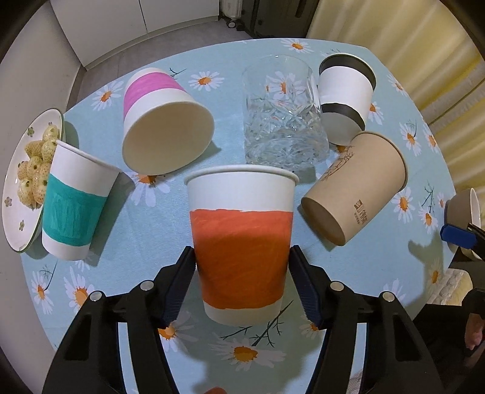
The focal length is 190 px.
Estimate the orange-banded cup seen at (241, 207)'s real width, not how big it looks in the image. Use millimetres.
55 millimetres
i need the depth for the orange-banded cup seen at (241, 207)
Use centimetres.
9.2 centimetres
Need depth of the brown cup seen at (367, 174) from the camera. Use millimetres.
115 millimetres
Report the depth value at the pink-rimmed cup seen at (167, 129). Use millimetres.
115 millimetres
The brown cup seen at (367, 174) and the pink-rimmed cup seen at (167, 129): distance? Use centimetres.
14.7 centimetres
